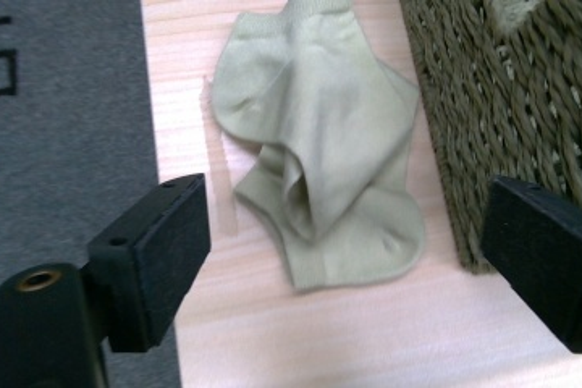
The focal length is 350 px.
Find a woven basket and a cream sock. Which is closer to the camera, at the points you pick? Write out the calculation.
Woven basket: at (544, 112), depth ≈ 12.0 cm
Cream sock: at (311, 99), depth ≈ 15.8 cm
Depths: 12.0 < 15.8
Closer: woven basket
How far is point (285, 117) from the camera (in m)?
0.156
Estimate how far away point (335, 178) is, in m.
0.163
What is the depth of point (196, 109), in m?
0.190
